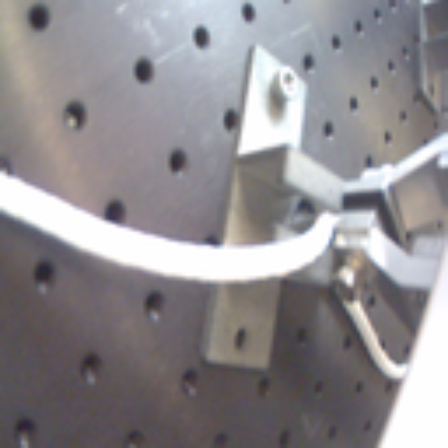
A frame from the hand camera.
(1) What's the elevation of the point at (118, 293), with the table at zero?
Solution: It's 0.0cm up.
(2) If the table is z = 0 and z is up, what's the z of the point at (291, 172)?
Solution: Its height is 2.6cm.
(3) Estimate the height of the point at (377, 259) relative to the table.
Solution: Its height is 4.3cm.
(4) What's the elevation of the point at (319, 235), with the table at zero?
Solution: Its height is 2.9cm.
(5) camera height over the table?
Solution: The camera is at 9.8cm.
